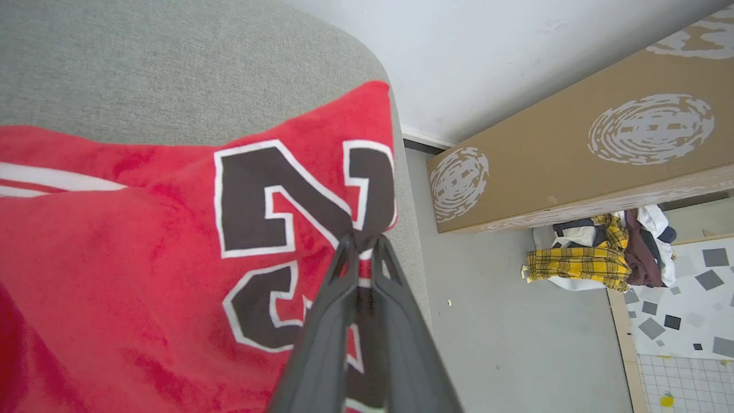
Operator: which is deeper the cardboard box at (573,160) or pixel (179,22)
Robot: The cardboard box at (573,160) is further away.
Operator: How far away from the viewer does pixel (303,23) sit?
Robot: Maybe 32.6 cm.
Operator: Hey, which is nearer the camera, pixel (475,39) or pixel (588,290)?
Robot: Pixel (475,39).
Operator: which one closer to camera, pixel (468,20) or pixel (515,244)?
Robot: It's pixel (468,20).
Operator: Pixel (637,320) — depth?
Robot: The depth is 127.1 cm.
